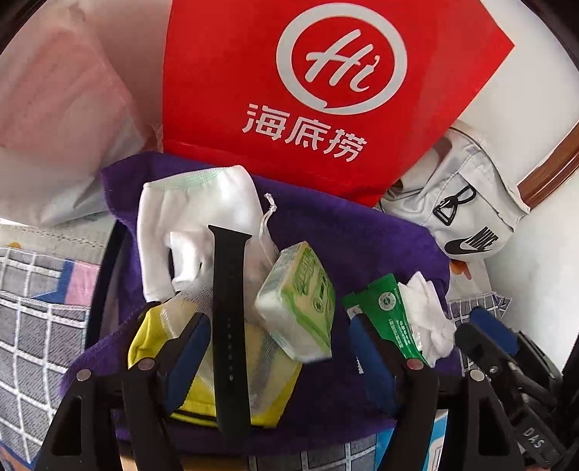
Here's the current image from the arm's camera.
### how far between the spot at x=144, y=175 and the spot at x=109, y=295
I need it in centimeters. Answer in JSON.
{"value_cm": 9.4}

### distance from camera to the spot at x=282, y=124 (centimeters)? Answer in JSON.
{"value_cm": 16.1}

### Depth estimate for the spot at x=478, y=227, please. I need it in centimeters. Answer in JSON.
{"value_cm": 25.2}

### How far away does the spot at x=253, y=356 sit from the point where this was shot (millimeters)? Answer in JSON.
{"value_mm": 126}

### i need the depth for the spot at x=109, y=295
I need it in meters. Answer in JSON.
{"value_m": 0.125}

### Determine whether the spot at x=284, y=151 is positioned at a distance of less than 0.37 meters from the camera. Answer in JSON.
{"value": true}

